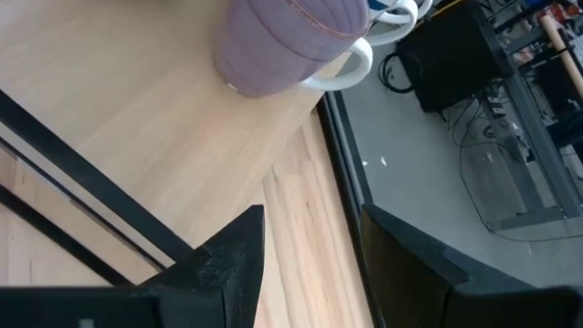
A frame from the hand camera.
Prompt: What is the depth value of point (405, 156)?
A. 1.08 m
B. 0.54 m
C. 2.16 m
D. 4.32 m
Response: C.

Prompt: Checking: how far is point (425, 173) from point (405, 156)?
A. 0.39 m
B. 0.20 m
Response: B.

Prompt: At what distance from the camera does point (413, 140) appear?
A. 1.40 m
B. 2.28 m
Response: B.

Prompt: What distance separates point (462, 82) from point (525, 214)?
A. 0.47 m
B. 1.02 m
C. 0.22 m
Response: B.

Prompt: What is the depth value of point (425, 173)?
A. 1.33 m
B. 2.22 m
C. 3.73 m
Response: B.

